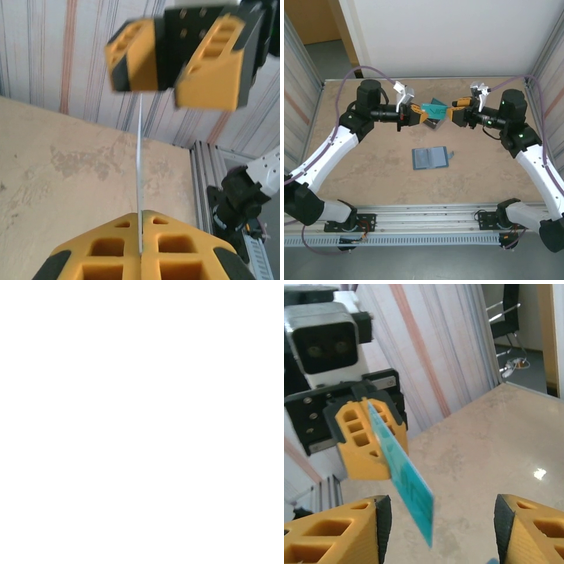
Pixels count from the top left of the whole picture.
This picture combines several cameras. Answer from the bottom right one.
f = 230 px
The credit card located at (x=402, y=473) closer than 3 centimetres to the fingertips? True or false? Answer: false
